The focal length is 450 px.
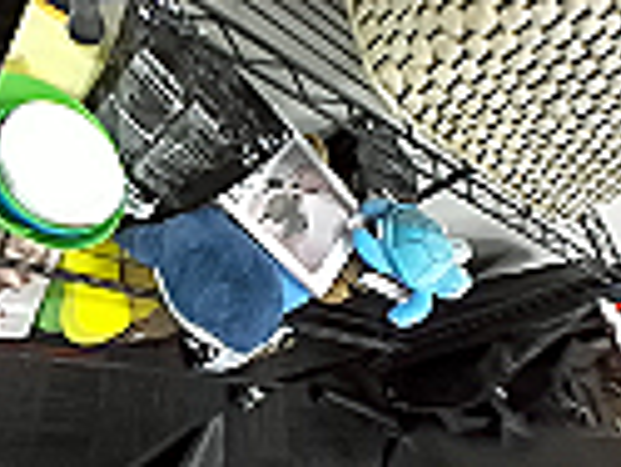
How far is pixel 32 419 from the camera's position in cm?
93.8

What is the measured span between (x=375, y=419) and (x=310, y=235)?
1.298 meters

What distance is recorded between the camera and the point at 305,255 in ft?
2.313

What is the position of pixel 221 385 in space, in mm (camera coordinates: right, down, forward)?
(-273, 463, 1329)

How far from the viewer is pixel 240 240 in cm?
63.2

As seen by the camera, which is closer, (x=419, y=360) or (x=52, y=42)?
(x=52, y=42)

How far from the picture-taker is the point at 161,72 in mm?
518

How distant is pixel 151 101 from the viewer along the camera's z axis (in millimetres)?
539

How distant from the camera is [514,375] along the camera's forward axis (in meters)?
1.238

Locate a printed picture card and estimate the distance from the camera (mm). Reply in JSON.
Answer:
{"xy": [290, 216], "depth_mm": 685}

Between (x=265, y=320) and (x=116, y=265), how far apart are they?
1.335 ft

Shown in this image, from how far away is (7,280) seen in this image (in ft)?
2.419

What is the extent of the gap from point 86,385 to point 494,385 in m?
1.040

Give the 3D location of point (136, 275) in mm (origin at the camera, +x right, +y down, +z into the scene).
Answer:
(-333, 81, 829)

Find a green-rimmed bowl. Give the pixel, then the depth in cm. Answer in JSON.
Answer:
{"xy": [52, 166], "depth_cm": 51.4}

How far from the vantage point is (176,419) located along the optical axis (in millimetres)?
1178

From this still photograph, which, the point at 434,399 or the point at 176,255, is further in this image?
the point at 434,399

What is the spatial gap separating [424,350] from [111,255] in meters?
0.879

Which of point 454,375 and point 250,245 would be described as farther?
point 454,375
